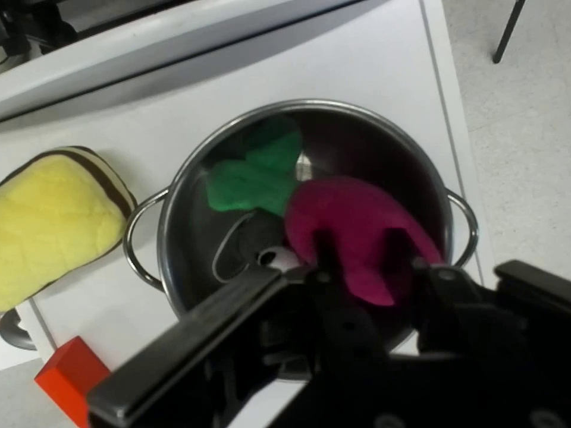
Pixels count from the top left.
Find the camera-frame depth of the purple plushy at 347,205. I'd estimate 16.5 cm.
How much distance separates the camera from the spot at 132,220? Close to 19.5 cm.
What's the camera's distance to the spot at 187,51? That's 19.2 cm.
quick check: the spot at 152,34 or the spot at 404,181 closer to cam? Should be the spot at 152,34.
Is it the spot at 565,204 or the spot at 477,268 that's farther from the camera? The spot at 565,204, it's more distant.
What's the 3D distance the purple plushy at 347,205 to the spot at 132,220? Close to 9.7 cm.
